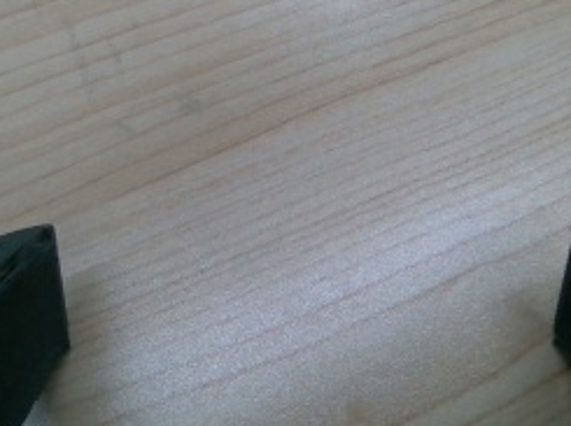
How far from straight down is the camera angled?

about 26°

